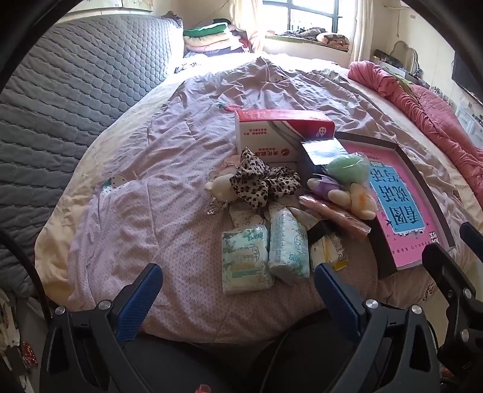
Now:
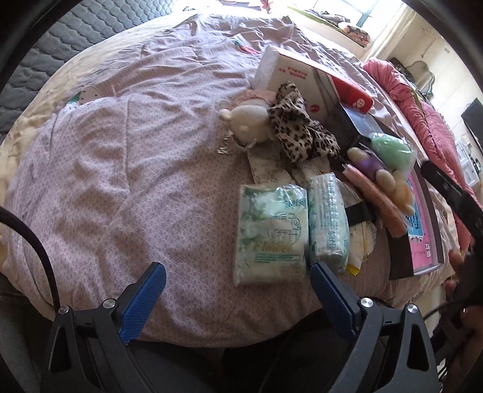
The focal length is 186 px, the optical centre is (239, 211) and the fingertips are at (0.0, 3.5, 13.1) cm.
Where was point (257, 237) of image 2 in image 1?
[231, 262]
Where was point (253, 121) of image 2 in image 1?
[223, 188]
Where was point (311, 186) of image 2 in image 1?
[271, 221]
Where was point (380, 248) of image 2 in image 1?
[361, 253]
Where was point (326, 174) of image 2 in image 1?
[283, 209]
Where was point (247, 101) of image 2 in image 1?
[224, 170]
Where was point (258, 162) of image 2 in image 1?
[237, 213]
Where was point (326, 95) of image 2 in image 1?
[289, 138]
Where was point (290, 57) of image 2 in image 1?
[248, 121]
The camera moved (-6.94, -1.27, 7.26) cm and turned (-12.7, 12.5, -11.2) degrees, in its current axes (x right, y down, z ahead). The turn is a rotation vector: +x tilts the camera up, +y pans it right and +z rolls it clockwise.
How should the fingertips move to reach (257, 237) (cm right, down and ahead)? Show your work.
Same point in image 1: (231, 262)
Lens distortion: small
With the camera's turn undone = (231, 262) rotated by (12.7, -12.5, 11.2) degrees = (184, 214)
Parallax in x = 184 - 257 = -73 px
Pixels from centre = 184 - 239 = -55 px
Depth = (focal length * move right - pixels from centre * move ahead) / parallax = (186 * (-6.94) - (-55) * 7.26) / (-73) = (-1290.84 - (-399.3)) / (-73) = -891.54 / (-73) = 12.2 cm
Right of the camera = (x - centre x) * depth / focal length = (257 - 239) * 12.2 / 186 = 1.2 cm
Down from the camera = (y - centre y) * depth / focal length = (237 - 211) * 12.2 / 186 = 1.7 cm
From the fingertips = (right, down, depth) - fingertips = (1.2, 1.7, 12.2) - (0.0, 3.5, 13.1) = (1.2, -1.8, -0.9) cm
Between the fingers? no
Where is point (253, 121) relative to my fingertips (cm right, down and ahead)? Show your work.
Same point in image 1: (223, 188)
Lens distortion: small
With the camera's turn undone = (223, 188) rotated by (12.7, -12.5, 11.2) degrees = (188, 135)
Parallax in x = 188 - 253 = -65 px
Pixels from centre = 188 - 239 = -51 px
Depth = (focal length * move right - pixels from centre * move ahead) / parallax = (186 * (-6.94) - (-51) * 7.26) / (-65) = (-1290.84 - (-370.26)) / (-65) = -920.58 / (-65) = 14.2 cm
Right of the camera ≈ 1.1 cm
Down from the camera ≈ -7.6 cm
From the fingertips = (right, down, depth) - fingertips = (1.1, -7.6, 14.2) - (0.0, 3.5, 13.1) = (1.1, -11.1, 1.1) cm
Between the fingers? no
